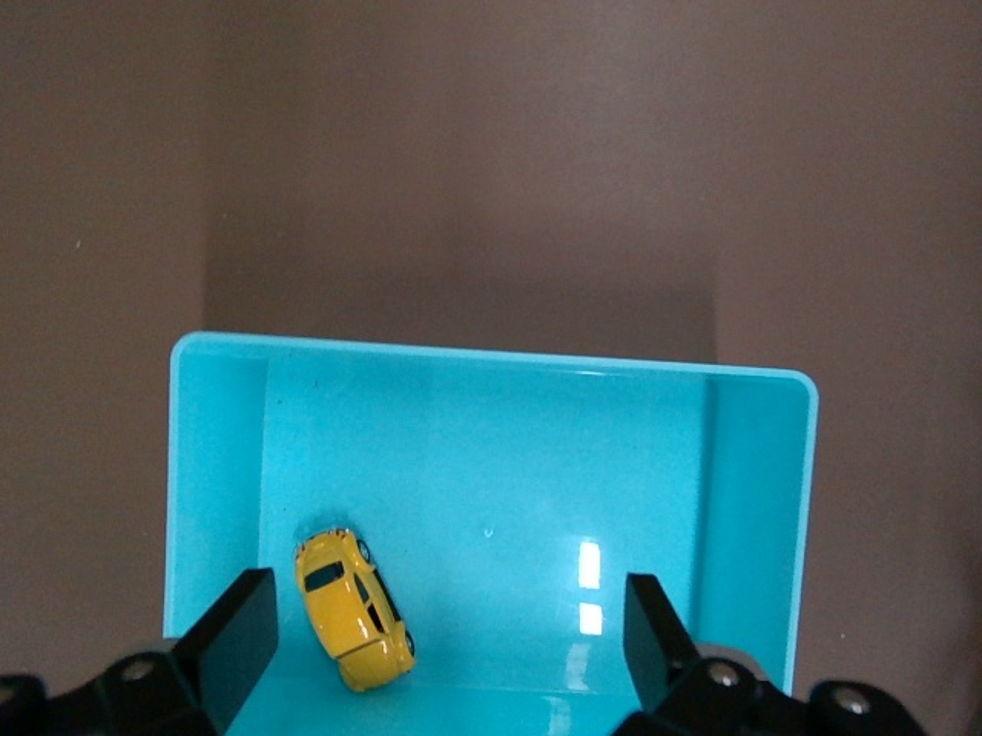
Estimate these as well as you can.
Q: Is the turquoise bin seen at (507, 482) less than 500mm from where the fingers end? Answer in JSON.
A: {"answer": true}
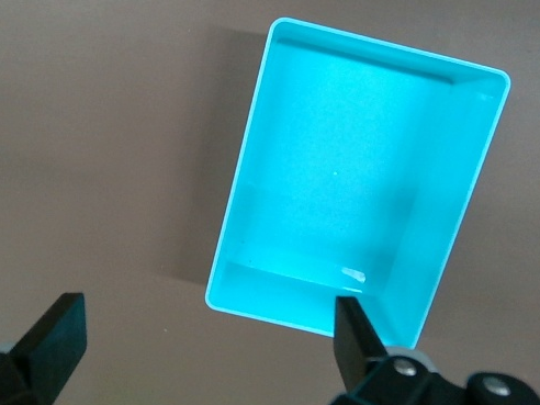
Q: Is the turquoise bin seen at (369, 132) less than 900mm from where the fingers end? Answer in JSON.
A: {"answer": true}
